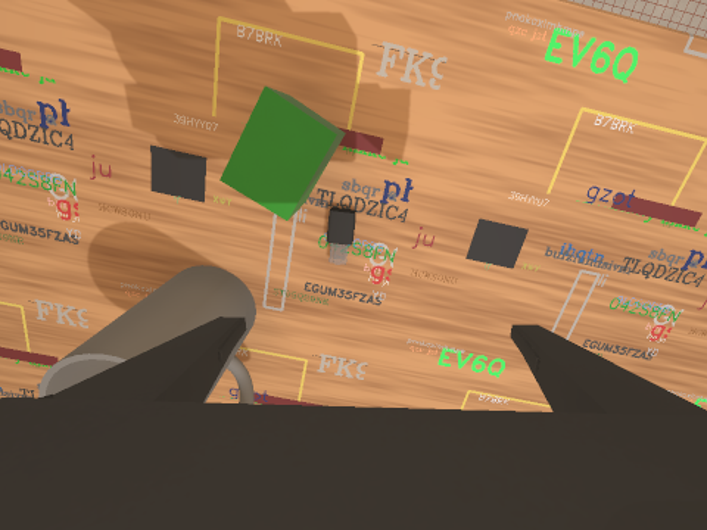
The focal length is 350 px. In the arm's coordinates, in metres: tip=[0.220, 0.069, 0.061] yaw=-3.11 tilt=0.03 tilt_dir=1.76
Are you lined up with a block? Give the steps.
Block: at (282, 153)
Going straight down, the gripper lands at: (376, 224)
Error right in the picture ≈ -0.048 m
Error up in the picture ≈ 0.049 m
Picture right, in the arm's axes = (cos(yaw), sin(yaw)) = (cos(-3.11), sin(-3.11)) = (-1.000, -0.032)
Picture up, in the arm's axes = (-sin(yaw), cos(yaw)) = (0.032, -1.000)
Move = error right × picture right + error up × picture up = -0.048 × (-1.000, -0.032) + 0.049 × (0.032, -1.000) = (0.050, -0.047) m
New position = tip + move = (0.220, 0.069) + (0.050, -0.047) = (0.270, 0.022) m
Distance to move = √(0.050² + (-0.047)²) = 0.069 m
Lined up (within 0.02 m)? 0.069 ≥ 0.02, so no
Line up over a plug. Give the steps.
Plug: at (340, 233)
Going straight down, the gripper lands at: (376, 224)
Error right in the picture ≈ -0.023 m
Error up in the picture ≈ -0.003 m
Picture right, in the arm's axes = (cos(yaw), sin(yaw)) = (cos(-3.11), sin(-3.11)) = (-1.000, -0.032)
Picture up, in the arm's axes = (-sin(yaw), cos(yaw)) = (0.032, -1.000)
Move = error right × picture right + error up × picture up = -0.023 × (-1.000, -0.032) + (-0.003) × (0.032, -1.000) = (0.023, 0.004) m
New position = tip + move = (0.220, 0.069) + (0.023, 0.004) = (0.243, 0.073) m
Distance to move = √(0.023² + 0.004²) = 0.023 m
Lined up already (within 0.02 m)? 0.023 ≥ 0.02, so no
